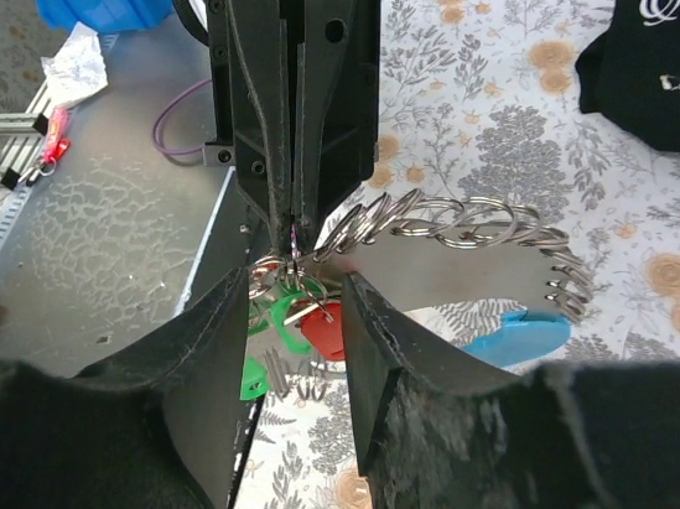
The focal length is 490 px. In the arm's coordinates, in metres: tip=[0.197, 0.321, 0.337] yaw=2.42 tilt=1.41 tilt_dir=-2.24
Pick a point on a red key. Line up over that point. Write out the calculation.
Red key: pixel (323, 333)
Going straight down, the gripper lands at: (294, 282)
Error right in the picture ≈ 0.005 m
Error up in the picture ≈ -0.014 m
Picture right, in the arm's axes = (cos(yaw), sin(yaw)) = (cos(2.42), sin(2.42)) = (-0.751, 0.661)
Picture up, in the arm's axes = (-sin(yaw), cos(yaw)) = (-0.661, -0.751)
Move = error right × picture right + error up × picture up = 0.005 × (-0.751, 0.661) + (-0.014) × (-0.661, -0.751) = (0.005, 0.014) m
Target = tip + move = (0.197, 0.321) + (0.005, 0.014) = (0.202, 0.335) m
Length of the move = √(0.005² + 0.014²) = 0.015 m
Lined up before moving (within 0.02 m)? 0.015 < 0.02, so yes
